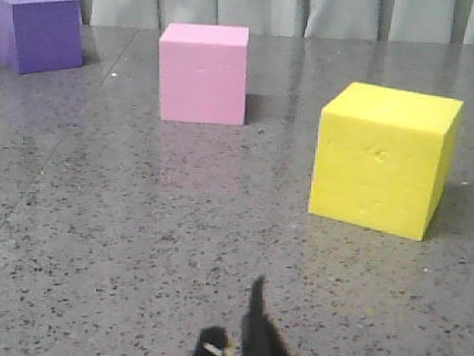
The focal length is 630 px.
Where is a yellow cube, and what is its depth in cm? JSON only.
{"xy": [387, 138], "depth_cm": 31.1}
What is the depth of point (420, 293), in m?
0.282
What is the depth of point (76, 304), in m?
0.264
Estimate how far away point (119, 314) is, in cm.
25.9
